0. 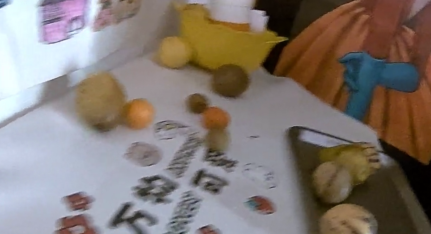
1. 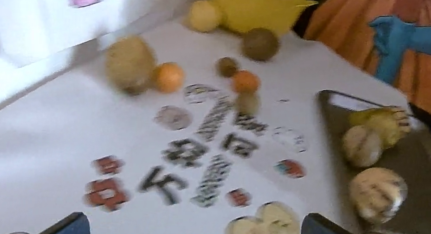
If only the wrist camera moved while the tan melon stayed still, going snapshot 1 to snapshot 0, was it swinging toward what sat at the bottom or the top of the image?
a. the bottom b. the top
b
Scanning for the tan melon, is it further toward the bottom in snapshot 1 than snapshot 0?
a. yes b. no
b
